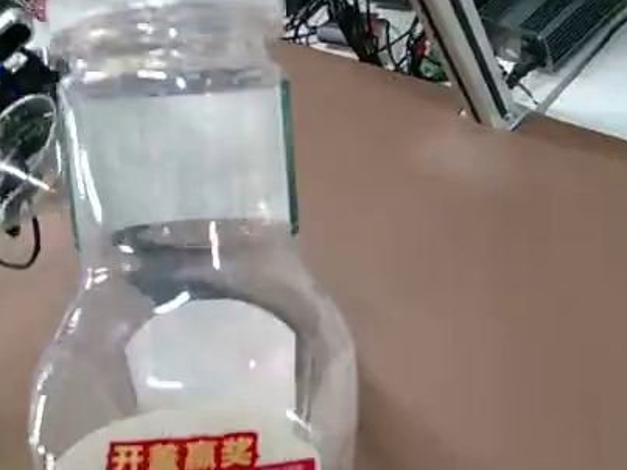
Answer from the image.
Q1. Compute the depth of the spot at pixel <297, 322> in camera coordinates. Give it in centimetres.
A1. Around 10.1 centimetres.

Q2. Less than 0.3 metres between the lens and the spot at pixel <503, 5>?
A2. no

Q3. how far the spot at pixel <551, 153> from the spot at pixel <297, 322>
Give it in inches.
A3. Close to 24.1 inches.

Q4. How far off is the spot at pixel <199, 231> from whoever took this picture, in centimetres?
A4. Maybe 9.9 centimetres.

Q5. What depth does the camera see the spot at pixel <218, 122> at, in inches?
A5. Roughly 3.8 inches from the viewpoint.

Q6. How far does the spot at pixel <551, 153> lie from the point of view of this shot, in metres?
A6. About 0.651 metres.

